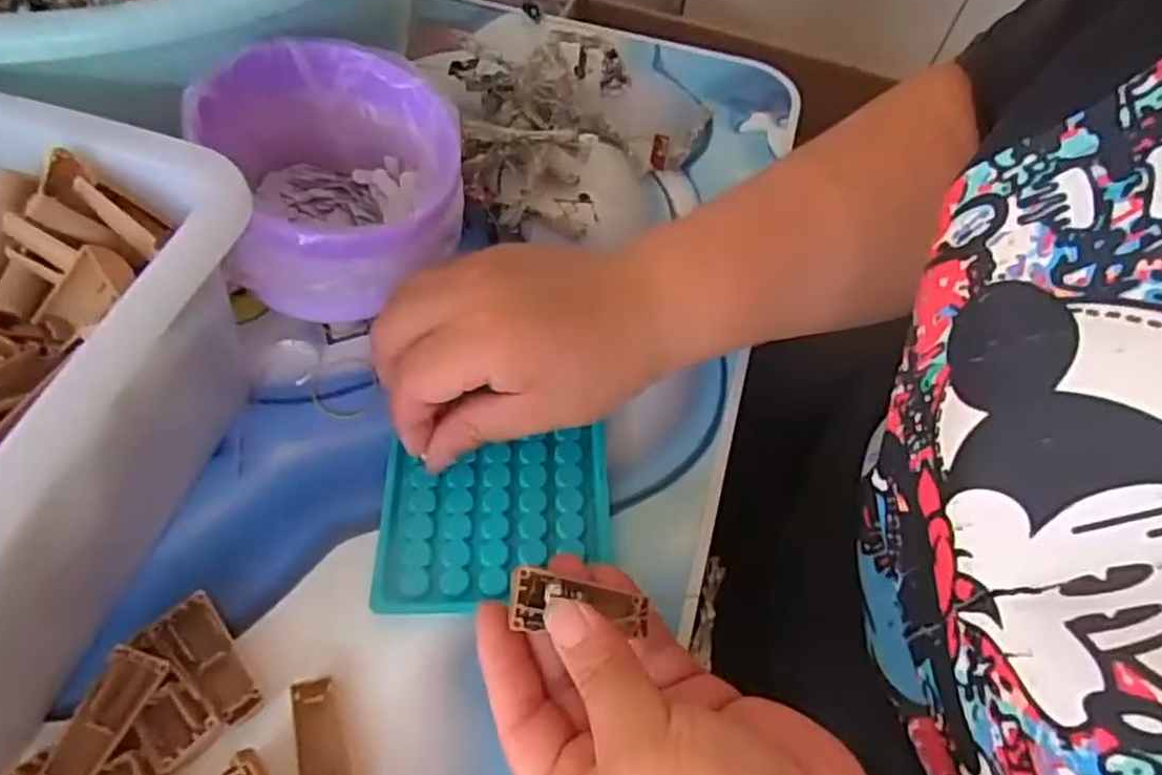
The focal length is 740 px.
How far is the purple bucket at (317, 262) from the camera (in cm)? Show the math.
Opposite edges: (322, 39), (322, 324)
Actual size ≈ 12.7 cm
Size in pixels = 324 − 39 = 285 px
Depth = focal length × actual size / size in pixels = 740 × 12.7 / 285 = 33.0 cm
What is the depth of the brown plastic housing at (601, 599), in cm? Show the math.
Opposite edges: (508, 599), (648, 604)
Actual size ≈ 4.9 cm
Size in pixels = √((648 − 508)² + (604 − 599)²) = 140 px
Depth = focal length × actual size / size in pixels = 740 × 4.9 / 140 = 25.9 cm
